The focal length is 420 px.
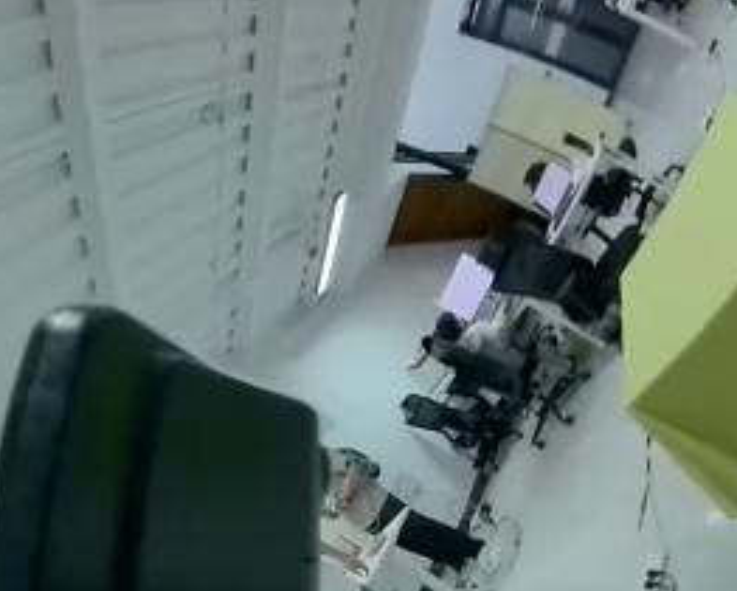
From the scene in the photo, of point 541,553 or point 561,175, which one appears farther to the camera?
point 561,175

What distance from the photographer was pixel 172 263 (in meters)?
2.904

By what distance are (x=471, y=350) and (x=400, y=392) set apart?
69.43 inches

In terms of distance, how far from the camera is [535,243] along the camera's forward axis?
308.0 cm

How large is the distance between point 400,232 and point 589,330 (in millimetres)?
4887

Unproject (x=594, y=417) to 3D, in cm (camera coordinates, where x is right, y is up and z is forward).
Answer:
(155.0, -72.9, 283.8)

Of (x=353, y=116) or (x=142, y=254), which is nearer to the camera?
(x=142, y=254)

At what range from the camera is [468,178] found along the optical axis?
286.05 inches

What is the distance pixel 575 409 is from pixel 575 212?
1396 mm

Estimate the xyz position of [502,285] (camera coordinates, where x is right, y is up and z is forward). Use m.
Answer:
(0.856, 0.077, 2.912)

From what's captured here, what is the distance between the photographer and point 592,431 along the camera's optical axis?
273.6 centimetres

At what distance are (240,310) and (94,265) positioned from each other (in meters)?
2.143

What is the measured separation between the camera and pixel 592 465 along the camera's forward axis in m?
2.461

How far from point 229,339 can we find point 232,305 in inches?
18.83

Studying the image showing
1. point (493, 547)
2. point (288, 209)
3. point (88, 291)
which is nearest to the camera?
point (88, 291)

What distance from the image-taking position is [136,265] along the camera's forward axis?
2.525 metres

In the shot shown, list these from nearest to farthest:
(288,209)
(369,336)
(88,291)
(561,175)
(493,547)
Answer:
(88,291)
(493,547)
(561,175)
(288,209)
(369,336)

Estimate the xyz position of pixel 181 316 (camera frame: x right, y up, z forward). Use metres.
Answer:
(-1.503, -0.127, 3.281)

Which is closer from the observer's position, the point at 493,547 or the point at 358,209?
the point at 493,547

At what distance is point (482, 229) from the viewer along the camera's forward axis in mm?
8702

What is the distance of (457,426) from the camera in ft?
13.906

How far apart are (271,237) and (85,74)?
2.817 m

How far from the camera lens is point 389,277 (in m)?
6.954
